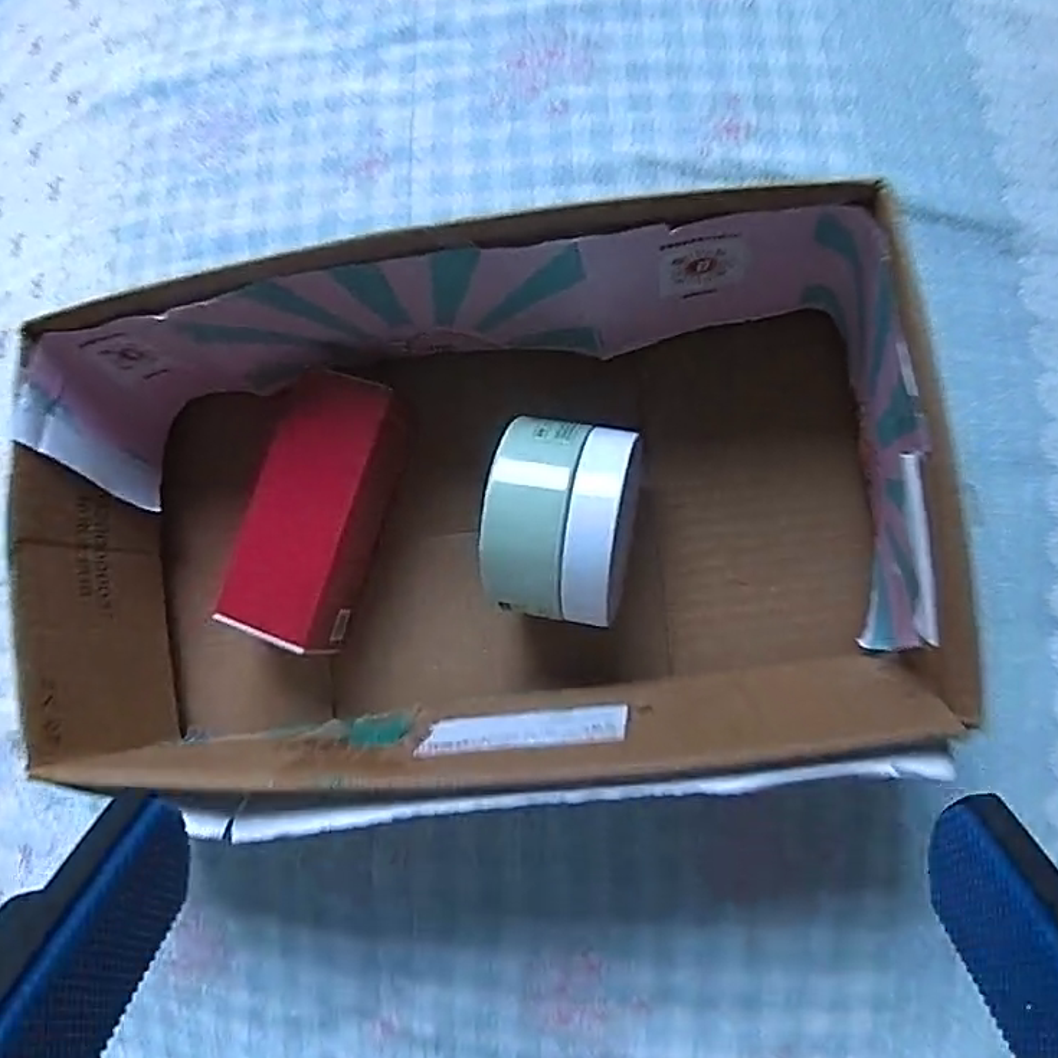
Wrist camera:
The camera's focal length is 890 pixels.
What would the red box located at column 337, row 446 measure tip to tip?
~10.2 centimeters
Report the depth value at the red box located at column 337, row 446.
~31.6 centimeters
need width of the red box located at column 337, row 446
~5.0 centimeters
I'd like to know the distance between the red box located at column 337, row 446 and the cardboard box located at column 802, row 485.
~17.1 centimeters
